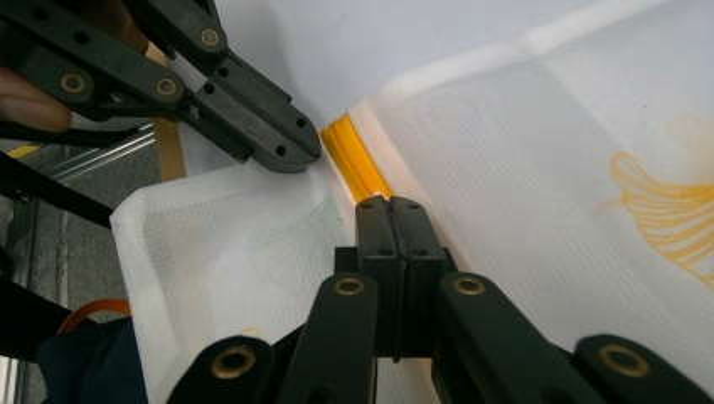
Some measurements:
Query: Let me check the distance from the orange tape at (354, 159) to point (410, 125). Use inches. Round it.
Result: 1 in
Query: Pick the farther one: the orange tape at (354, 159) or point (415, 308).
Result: the orange tape at (354, 159)
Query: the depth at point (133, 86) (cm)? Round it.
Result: 10 cm
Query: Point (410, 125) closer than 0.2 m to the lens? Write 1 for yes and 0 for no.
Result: 1
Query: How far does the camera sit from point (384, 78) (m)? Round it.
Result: 0.15 m
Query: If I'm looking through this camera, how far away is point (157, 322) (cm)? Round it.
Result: 12 cm
